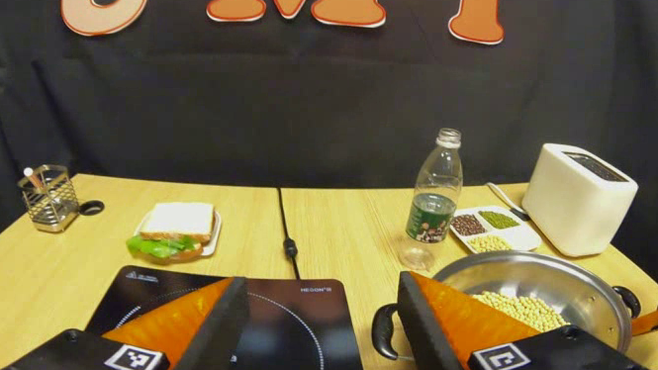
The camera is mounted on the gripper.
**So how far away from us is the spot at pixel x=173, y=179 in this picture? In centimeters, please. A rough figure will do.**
73 cm

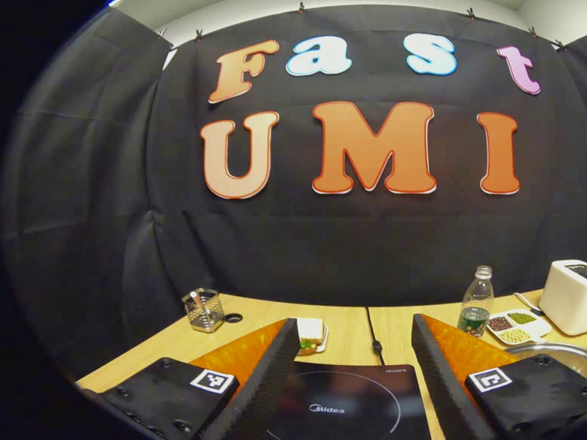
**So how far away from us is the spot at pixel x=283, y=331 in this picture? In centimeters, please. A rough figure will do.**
12 cm

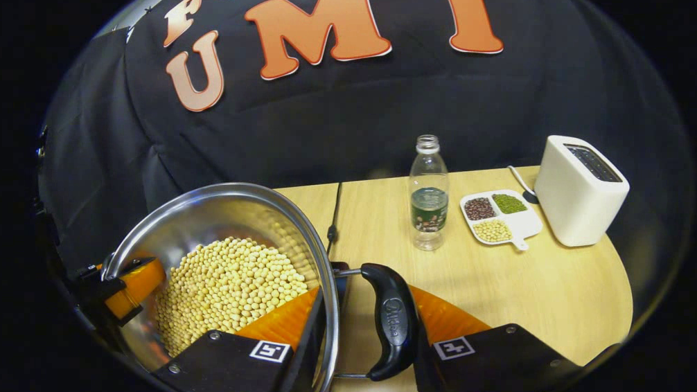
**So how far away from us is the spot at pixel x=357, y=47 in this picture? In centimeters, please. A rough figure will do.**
47 cm

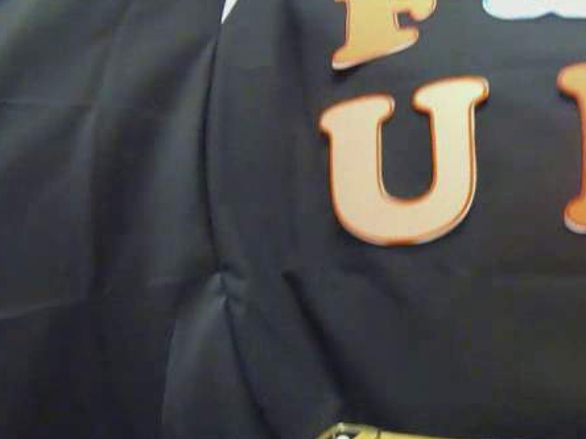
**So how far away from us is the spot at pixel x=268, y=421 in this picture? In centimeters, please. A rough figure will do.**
85 cm

